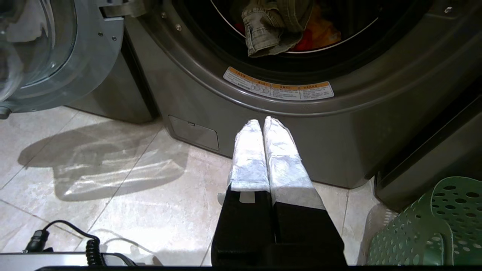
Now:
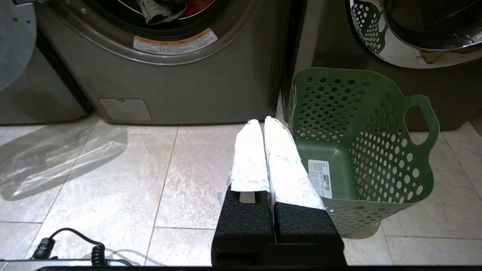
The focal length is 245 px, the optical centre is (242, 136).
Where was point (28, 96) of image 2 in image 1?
[101, 92]
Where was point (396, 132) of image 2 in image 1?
out of view
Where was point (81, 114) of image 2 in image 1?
[147, 118]
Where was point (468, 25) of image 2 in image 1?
out of view
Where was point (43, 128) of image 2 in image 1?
[108, 122]
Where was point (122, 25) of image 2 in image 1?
[218, 50]
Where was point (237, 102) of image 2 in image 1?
[325, 164]
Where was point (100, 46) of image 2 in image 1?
[186, 70]
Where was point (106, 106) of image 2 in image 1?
[174, 123]
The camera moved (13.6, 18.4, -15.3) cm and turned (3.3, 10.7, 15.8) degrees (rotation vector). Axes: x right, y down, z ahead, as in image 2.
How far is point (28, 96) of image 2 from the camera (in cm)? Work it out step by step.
Match in image 1: (101, 92)
Lens distortion: small
With the camera's turn undone = (101, 92) rotated by (-3.3, -10.7, -15.8) degrees = (27, 153)
Parallax in y = 153 - 96 = 57 px
Pixels from centre = 153 - 136 = 17 px
Depth = (focal length * move down - pixels from centre * move ahead) / parallax = (245 * 18.4 - 17 * (-15.3)) / 57 = (4508 - (-260.1)) / 57 = 4768.1 / 57 = 83.7 cm
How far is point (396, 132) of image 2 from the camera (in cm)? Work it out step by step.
Match in image 1: out of view, so can't triangulate
Depth ≈ 59.6 cm
